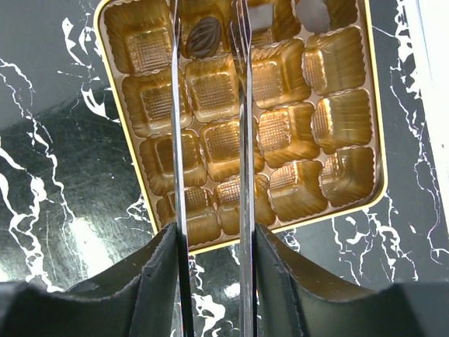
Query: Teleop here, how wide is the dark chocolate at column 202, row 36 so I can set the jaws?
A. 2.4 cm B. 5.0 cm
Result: A. 2.4 cm
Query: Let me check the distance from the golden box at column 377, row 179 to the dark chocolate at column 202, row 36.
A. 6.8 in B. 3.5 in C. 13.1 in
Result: A. 6.8 in
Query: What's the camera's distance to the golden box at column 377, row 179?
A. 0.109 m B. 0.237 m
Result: B. 0.237 m
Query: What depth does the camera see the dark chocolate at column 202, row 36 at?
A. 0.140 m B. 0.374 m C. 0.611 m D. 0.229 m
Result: D. 0.229 m
